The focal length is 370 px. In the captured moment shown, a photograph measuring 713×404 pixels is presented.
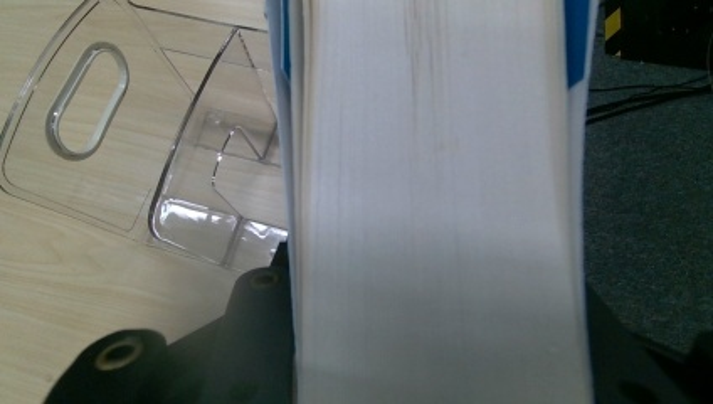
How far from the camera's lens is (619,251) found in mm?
1004

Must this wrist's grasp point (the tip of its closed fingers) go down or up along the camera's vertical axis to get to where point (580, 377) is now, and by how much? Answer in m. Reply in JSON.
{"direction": "down", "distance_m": 0.021}

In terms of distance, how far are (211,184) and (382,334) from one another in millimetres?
305

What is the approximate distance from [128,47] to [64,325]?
23.1 centimetres

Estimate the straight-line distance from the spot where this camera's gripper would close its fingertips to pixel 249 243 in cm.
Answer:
22.5

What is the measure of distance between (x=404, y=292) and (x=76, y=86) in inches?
9.95

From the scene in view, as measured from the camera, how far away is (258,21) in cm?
39.8

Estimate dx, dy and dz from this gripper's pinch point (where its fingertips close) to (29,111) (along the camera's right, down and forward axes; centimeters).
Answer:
(-18.8, -5.8, 8.7)

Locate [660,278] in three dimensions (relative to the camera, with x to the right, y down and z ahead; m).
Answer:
(0.824, 0.205, 0.977)

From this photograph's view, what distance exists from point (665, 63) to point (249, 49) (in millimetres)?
1527

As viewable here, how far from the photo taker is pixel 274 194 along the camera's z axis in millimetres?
330

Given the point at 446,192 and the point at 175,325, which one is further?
the point at 175,325

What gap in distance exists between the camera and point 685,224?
3.348 ft

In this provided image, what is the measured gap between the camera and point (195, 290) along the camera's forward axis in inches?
11.99

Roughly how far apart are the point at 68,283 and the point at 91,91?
19.4 centimetres

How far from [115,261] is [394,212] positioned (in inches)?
13.12

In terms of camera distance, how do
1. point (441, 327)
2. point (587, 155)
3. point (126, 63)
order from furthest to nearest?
point (587, 155), point (126, 63), point (441, 327)

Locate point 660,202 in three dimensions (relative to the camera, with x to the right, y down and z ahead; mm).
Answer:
(881, 0, 1044)

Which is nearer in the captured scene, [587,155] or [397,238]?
[397,238]

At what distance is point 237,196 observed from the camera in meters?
0.330

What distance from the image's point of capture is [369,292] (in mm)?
64

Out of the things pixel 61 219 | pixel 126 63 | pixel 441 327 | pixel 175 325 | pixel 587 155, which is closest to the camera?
pixel 441 327

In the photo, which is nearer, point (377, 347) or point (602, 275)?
point (377, 347)

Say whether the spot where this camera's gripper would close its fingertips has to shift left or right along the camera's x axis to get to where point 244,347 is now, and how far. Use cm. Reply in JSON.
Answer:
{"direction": "left", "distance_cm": 2.8}

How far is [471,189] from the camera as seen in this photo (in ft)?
0.215

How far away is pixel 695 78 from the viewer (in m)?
1.189

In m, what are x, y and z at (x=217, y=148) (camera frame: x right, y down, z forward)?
(-0.129, -0.051, 0.343)
